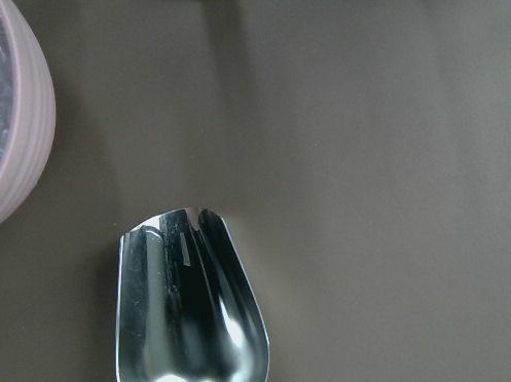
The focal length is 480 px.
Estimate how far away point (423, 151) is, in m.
0.332
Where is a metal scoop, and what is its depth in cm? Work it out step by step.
Position in the image: (192, 343)
Edges: (116, 341), (267, 341)
Size in the image = 267 - 116 = 151 px
Physical size ≈ 9.7 cm
Distance = focal length × physical size / size in the image = 480 × 9.7 / 151 = 30.8 cm
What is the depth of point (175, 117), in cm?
33.1
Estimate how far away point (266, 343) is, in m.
0.303
